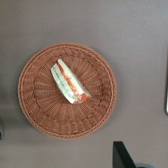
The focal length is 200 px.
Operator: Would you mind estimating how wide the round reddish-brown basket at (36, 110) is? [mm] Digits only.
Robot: 293
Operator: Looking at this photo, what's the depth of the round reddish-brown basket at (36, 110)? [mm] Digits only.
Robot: 642
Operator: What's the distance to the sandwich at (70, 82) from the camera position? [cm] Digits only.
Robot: 54.8
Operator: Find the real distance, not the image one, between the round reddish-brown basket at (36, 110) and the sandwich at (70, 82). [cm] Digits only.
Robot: 17.1
